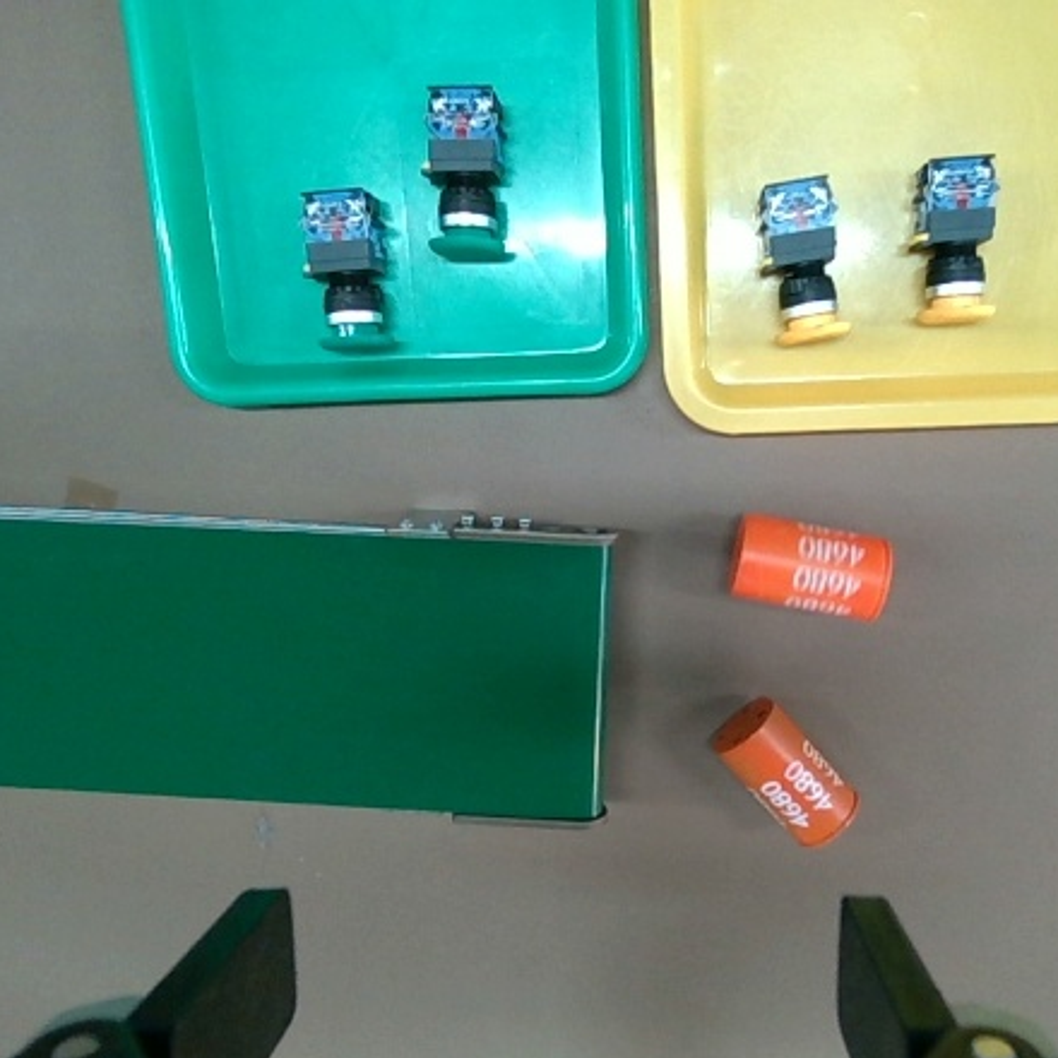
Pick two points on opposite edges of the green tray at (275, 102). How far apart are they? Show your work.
True span ≈ 25.1 cm
Edges: (153, 204), (641, 189)
Apparent span = √((641 − 153)² + (204 − 189)²) = 488 px
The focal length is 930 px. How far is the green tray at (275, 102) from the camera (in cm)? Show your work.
Depth = focal length × true span ÷ apparent span = 930 × 25.1 ÷ 488 = 47.8 cm
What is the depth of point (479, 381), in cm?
49.2
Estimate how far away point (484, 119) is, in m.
0.454
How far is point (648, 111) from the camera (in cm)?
47.2
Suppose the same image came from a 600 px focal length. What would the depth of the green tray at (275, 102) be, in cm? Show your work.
Depth = focal length × true span ÷ apparent span = 600 × 25.1 ÷ 488 = 30.9 cm
